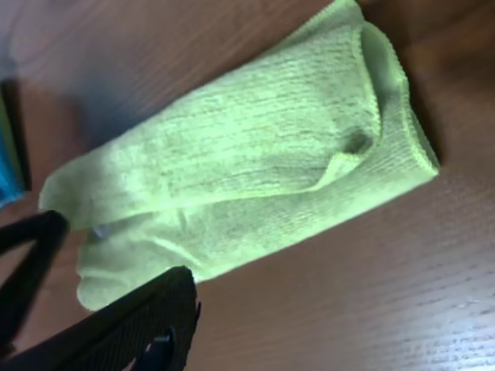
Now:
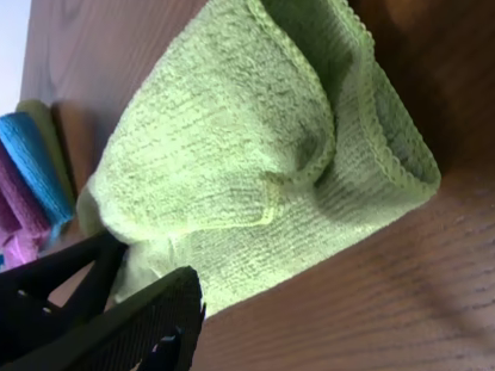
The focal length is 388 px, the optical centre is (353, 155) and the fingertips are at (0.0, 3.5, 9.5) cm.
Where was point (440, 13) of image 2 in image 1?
[448, 74]
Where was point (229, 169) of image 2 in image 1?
[274, 153]
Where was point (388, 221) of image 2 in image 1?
[408, 189]
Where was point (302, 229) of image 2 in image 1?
[345, 194]
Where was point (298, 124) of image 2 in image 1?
[355, 125]
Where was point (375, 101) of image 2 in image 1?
[412, 119]
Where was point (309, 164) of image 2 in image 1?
[360, 150]
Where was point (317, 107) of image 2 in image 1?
[371, 117]
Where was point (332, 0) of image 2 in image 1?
[389, 55]
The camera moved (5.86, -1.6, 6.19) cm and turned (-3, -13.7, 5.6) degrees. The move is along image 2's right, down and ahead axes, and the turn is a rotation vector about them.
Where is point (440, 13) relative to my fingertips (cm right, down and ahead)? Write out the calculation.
Same point in image 1: (448, 74)
Lens distortion: small
Corrected for the turn = (448, 74) rotated by (3, 13.7, -5.6) degrees = (546, 29)
Disparity in x = 546 - 440 = 106 px
Pixels from centre = 546 - 353 = 193 px
Depth = (focal length * move right - pixels from centre * move ahead) / disparity = (388 * 5.86 - 193 * 6.19) / 106 = (2273.68 - 1194.67) / 106 = 1079.01 / 106 = 10.2 cm
Right of the camera = (x - centre x) * depth / focal length = (440 - 353) * 10.2 / 388 = 2.3 cm
Down from the camera = (y - centre y) * depth / focal length = (13 - 155) * 10.2 / 388 = -3.7 cm
Offset = (right, down, depth) - fingertips = (2.3, -3.7, 10.2) - (0.0, 3.5, 9.5) = (2.3, -7.2, 0.7) cm
If I closed now, would that point be between the fingertips? no
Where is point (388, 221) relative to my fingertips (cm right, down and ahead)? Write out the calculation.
Same point in image 1: (408, 189)
Lens distortion: small
Corrected for the turn = (408, 189) rotated by (3, 13.7, -5.6) degrees = (510, 160)
Disparity in x = 510 - 388 = 122 px
Pixels from centre = 510 - 353 = 157 px
Depth = (focal length * move right - pixels from centre * move ahead) / disparity = (388 * 5.86 - 157 * 6.19) / 122 = (2273.68 - 971.83) / 122 = 1301.85 / 122 = 10.7 cm
Right of the camera = (x - centre x) * depth / focal length = (388 - 353) * 10.7 / 388 = 1.0 cm
Down from the camera = (y - centre y) * depth / focal length = (221 - 155) * 10.7 / 388 = 1.8 cm
Offset = (right, down, depth) - fingertips = (1.0, 1.8, 10.7) - (0.0, 3.5, 9.5) = (1.0, -1.7, 1.2) cm
If I closed now, would that point be between the fingertips? no
